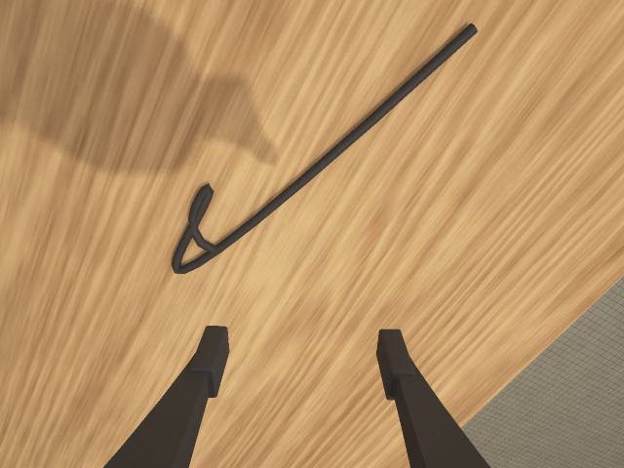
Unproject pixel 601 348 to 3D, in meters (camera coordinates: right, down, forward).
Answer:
(1.126, 0.446, 1.451)

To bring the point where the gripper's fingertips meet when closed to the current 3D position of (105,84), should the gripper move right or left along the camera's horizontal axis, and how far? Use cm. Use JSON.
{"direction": "left", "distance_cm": 9.0}

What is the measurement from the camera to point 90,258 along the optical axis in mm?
204

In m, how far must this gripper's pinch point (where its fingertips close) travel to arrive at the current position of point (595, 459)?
2.390

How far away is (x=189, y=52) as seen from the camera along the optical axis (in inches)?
6.41

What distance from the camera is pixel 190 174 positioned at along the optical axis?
18.7cm

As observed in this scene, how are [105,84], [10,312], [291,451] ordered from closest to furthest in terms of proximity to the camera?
[105,84]
[10,312]
[291,451]

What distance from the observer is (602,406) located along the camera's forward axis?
1602mm

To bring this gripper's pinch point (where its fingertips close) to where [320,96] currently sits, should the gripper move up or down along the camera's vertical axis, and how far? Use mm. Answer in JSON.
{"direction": "up", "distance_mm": 93}

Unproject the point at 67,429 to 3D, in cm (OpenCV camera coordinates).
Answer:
(-17.2, 13.7, 26.2)

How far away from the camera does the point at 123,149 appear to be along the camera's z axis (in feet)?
0.589

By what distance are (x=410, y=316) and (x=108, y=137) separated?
195 mm

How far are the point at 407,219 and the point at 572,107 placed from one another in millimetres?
96

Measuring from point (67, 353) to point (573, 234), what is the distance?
1.025 ft

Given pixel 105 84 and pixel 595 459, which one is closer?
pixel 105 84

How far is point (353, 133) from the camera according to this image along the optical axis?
0.178 meters

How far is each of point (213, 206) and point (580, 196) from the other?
0.654ft

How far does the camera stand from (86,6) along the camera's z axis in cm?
15.3

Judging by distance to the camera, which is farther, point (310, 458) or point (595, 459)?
point (595, 459)

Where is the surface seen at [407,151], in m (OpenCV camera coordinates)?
(0.048, -0.042, 0.188)

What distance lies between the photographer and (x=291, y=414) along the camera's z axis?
268 mm

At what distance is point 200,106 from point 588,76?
0.184m

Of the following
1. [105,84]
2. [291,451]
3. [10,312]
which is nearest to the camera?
[105,84]

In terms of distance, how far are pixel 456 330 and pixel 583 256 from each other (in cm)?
8.6

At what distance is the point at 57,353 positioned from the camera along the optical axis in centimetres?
23.2

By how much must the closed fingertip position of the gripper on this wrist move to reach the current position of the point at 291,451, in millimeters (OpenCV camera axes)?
(-14, 139, 186)
